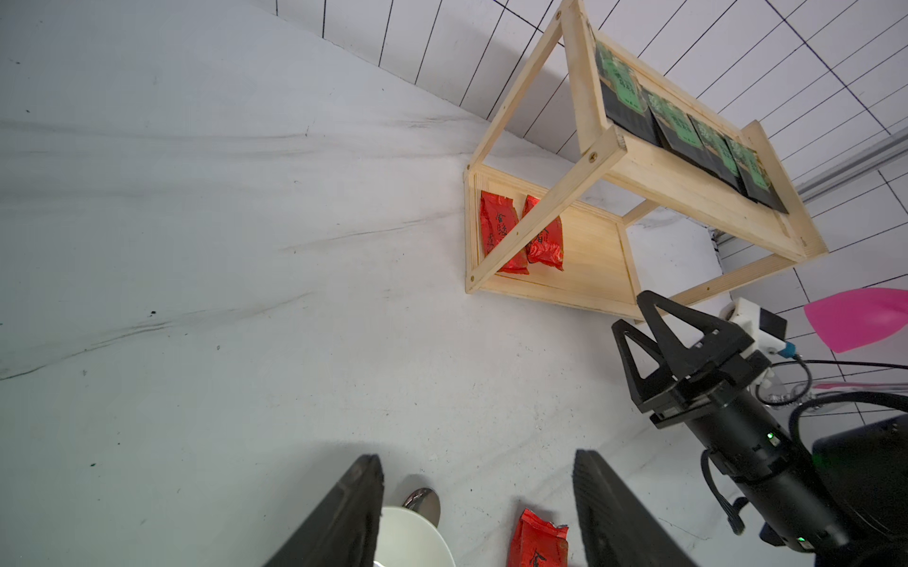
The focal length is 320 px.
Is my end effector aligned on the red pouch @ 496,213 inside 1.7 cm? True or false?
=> false
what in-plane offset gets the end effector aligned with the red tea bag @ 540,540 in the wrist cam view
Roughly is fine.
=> 7 cm to the right; 24 cm down
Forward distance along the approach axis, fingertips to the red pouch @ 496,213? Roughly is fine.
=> 32 cm
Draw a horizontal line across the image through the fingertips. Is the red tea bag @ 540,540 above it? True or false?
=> false
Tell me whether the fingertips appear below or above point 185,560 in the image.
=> above
